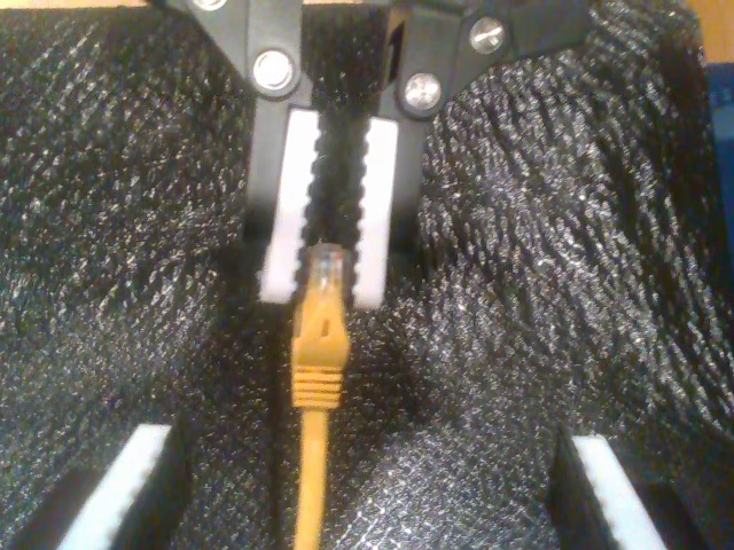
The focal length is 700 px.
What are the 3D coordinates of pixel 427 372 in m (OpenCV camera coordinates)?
(0.030, 0.058, 0.400)

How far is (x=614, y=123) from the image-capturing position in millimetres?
429

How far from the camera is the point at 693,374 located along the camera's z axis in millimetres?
413

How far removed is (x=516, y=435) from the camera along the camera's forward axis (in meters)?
0.399

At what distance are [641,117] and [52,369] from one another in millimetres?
374

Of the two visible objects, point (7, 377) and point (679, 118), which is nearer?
point (7, 377)

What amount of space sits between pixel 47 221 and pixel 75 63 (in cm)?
9.5

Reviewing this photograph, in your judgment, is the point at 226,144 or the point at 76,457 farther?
the point at 226,144

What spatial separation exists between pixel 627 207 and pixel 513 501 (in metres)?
0.185

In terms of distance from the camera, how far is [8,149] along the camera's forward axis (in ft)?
1.314

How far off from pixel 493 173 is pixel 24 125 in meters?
0.273

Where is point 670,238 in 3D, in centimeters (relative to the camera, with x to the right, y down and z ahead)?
(17.7, -2.0, 42.3)

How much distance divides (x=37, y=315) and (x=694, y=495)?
38.3 cm

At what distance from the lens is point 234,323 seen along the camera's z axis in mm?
395

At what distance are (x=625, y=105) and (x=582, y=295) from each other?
0.121 meters

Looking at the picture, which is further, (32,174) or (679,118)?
(679,118)

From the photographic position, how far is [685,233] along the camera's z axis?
42.5 centimetres

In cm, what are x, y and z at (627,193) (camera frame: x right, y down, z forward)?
(15.2, -4.8, 42.4)

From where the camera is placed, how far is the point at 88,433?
1.250 ft

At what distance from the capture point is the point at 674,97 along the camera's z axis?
0.437 metres

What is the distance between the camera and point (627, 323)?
1.357ft
